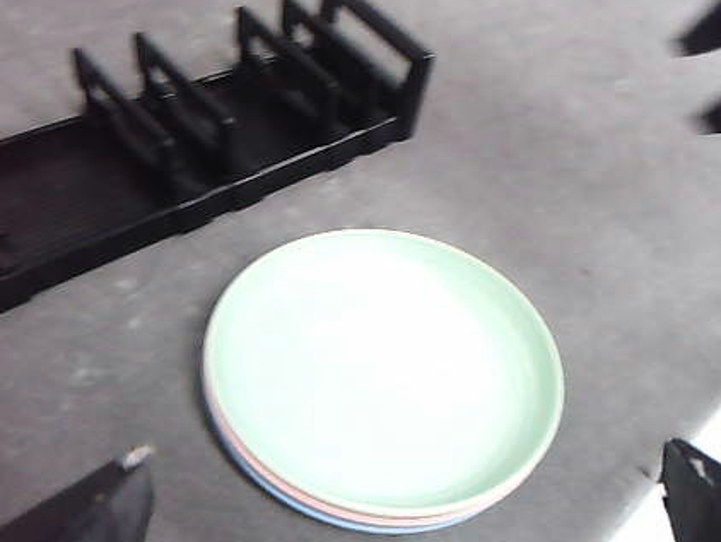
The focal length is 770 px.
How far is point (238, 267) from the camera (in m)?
0.512
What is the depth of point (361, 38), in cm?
71.2
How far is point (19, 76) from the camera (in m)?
0.578
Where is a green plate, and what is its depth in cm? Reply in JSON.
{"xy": [383, 370], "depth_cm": 47.6}
